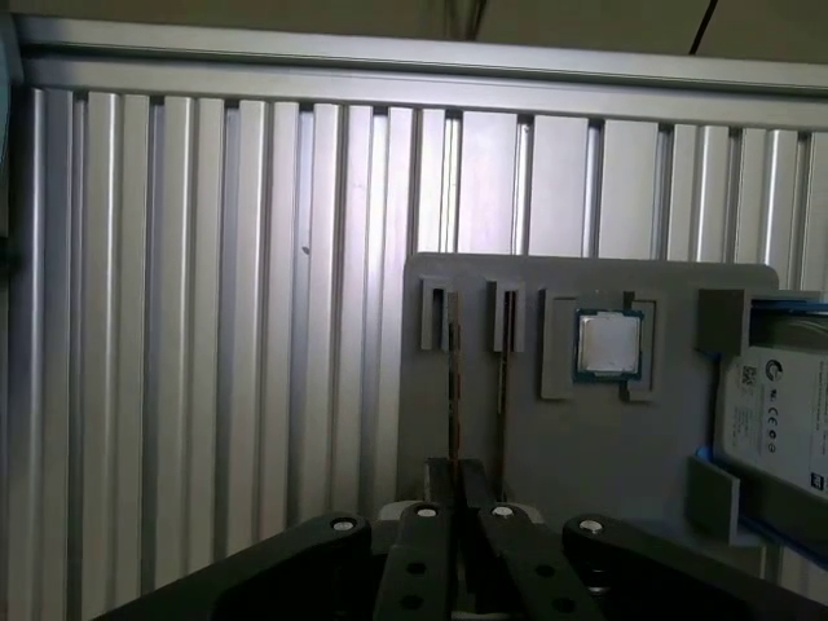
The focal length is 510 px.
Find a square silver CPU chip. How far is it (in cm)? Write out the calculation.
Location: (608, 356)
Edges: (608, 379), (610, 311)
Size in the image = sqrt((610 - 608)^2 + (379 - 311)^2) = 68 px
Actual size ≈ 3.6 cm
Distance = focal length * actual size / size in the image = 510 * 3.6 / 68 = 27.0 cm
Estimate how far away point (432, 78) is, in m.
0.279
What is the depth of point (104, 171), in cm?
27.1
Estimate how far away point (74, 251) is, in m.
0.272
